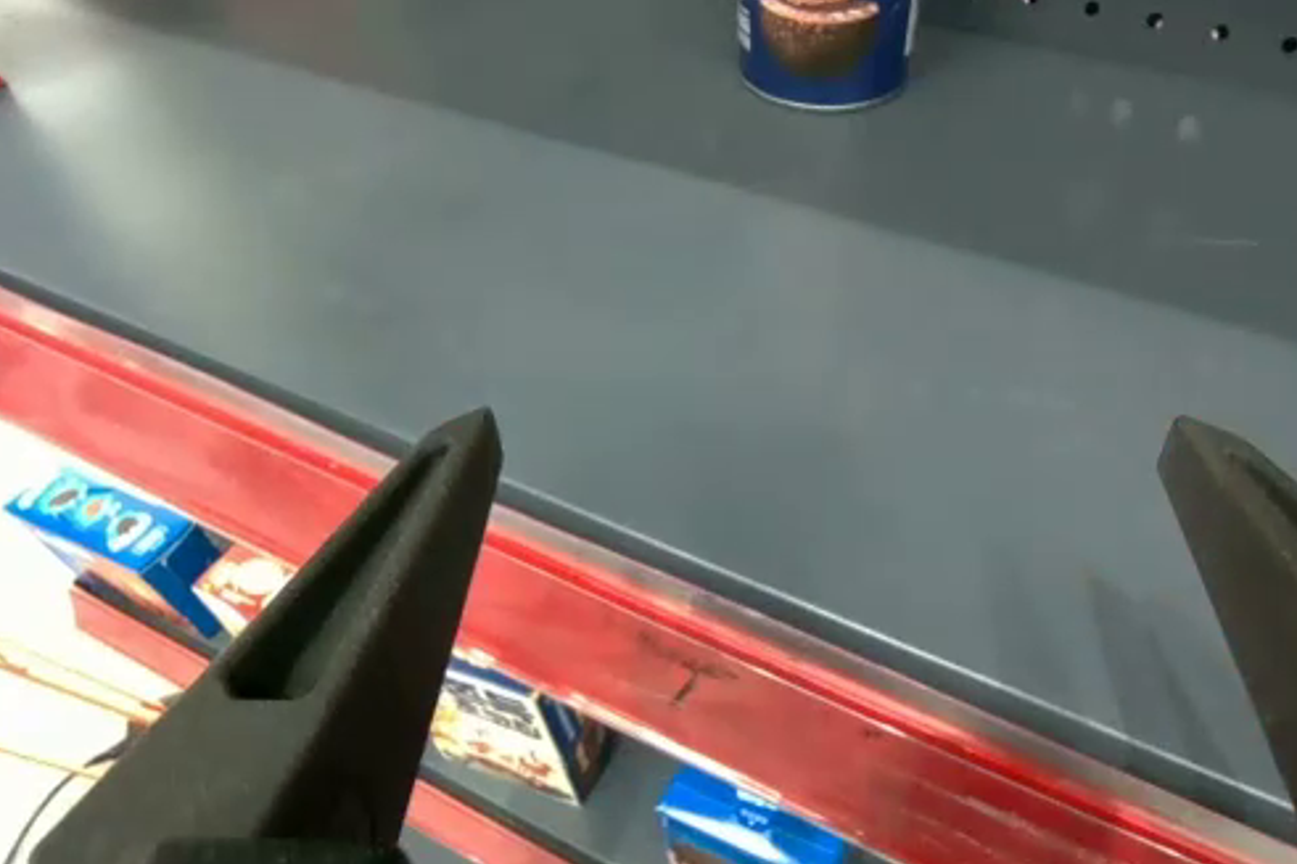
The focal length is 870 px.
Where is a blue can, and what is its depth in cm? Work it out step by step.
Pixel: (828, 46)
Endpoints: (740, 51), (910, 51)
Size in the image = 910 - 740 = 170 px
True size ~ 5.6 cm
Depth = focal length * true size / size in the image = 870 * 5.6 / 170 = 28.7 cm
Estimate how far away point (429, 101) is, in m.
0.300
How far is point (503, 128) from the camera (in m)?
0.289
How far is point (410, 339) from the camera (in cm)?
22.7
